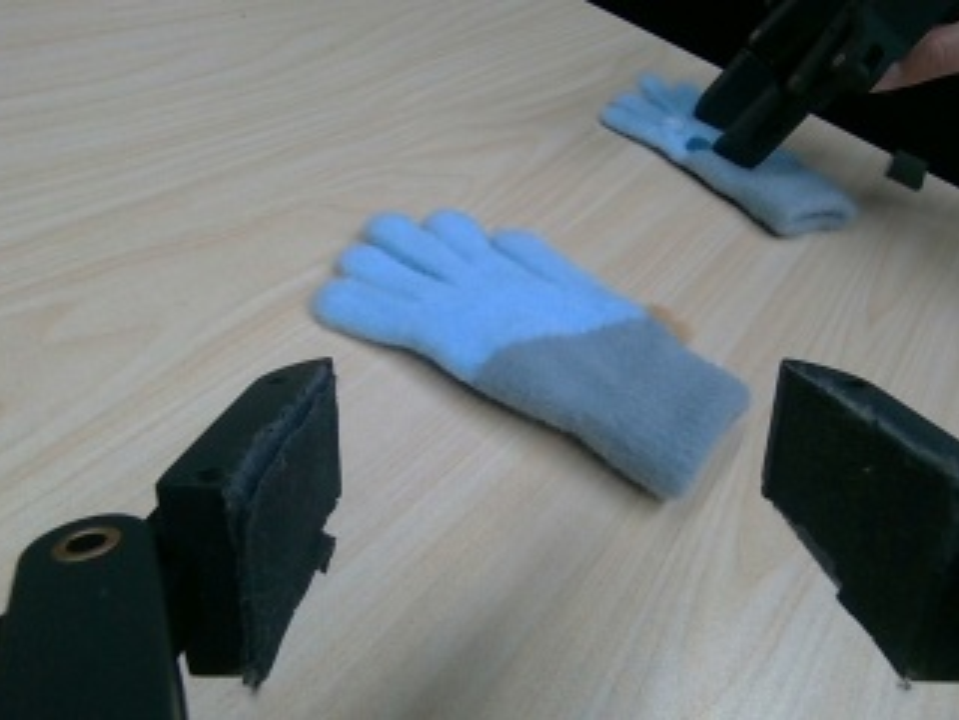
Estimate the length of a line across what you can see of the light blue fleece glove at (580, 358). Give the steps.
Physical size ≈ 12.9 cm
Edge pixels: (359, 243), (721, 431)
Size in the image = √((721 − 359)² + (431 − 243)²) = 408 px
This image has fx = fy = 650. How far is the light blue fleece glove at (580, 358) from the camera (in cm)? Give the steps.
Depth = focal length × physical size ÷ size in the image = 650 × 12.9 ÷ 408 = 20.6 cm
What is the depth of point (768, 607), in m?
0.165
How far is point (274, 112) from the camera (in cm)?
27.2
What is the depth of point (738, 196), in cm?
30.6
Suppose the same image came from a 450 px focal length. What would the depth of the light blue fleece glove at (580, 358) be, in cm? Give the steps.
Depth = focal length × physical size ÷ size in the image = 450 × 12.9 ÷ 408 = 14.2 cm
